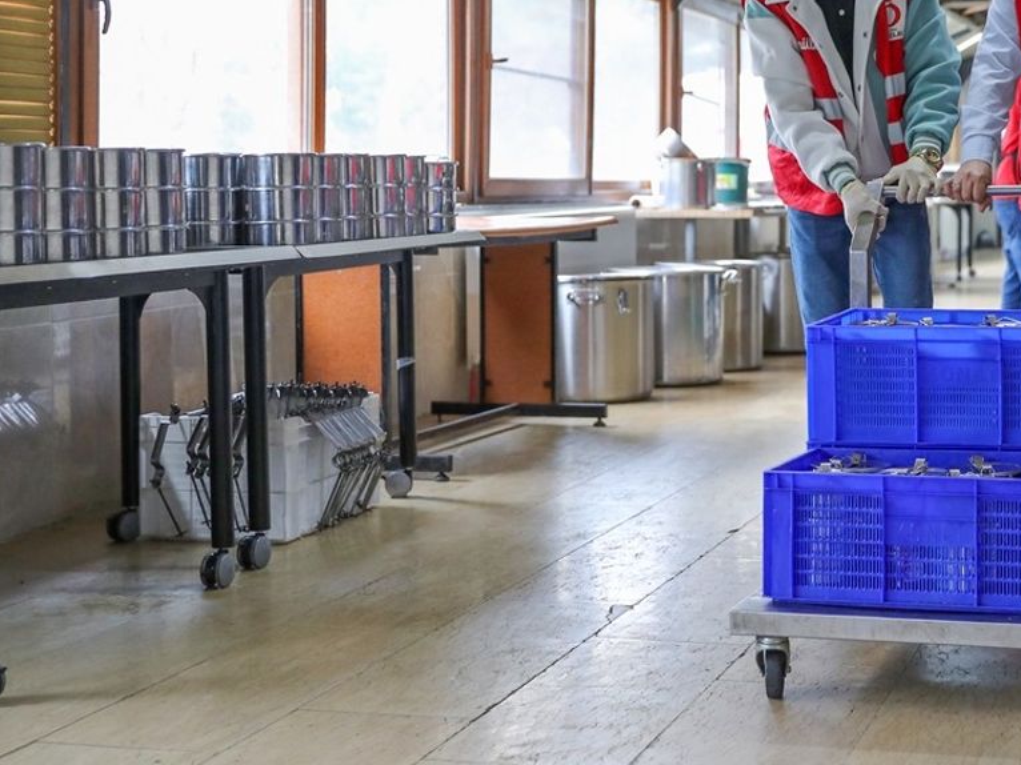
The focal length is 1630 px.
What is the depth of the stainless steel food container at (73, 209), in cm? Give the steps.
Endpoints: (45, 209), (96, 209)
True span: about 10.1 cm
Span in pixels = 96 - 45 = 51 px
Depth = focal length * true span / span in pixels = 1630 * 10.1 / 51 = 322.8 cm
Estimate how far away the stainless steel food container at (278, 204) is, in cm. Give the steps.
Endpoints: (242, 204), (315, 204)
True span: about 17.7 cm
Span in pixels = 315 - 242 = 73 px
Depth = focal length * true span / span in pixels = 1630 * 17.7 / 73 = 395.2 cm
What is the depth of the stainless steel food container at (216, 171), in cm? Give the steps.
Endpoints: (184, 171), (240, 172)
True span: about 13.1 cm
Span in pixels = sqrt((240 - 184)^2 + (172 - 171)^2) = 56 px
Depth = focal length * true span / span in pixels = 1630 * 13.1 / 56 = 381.3 cm
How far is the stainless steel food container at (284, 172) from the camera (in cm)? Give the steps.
Endpoints: (240, 170), (318, 168)
True span: about 18.8 cm
Span in pixels = sqrt((318 - 240)^2 + (170 - 168)^2) = 78 px
Depth = focal length * true span / span in pixels = 1630 * 18.8 / 78 = 392.9 cm
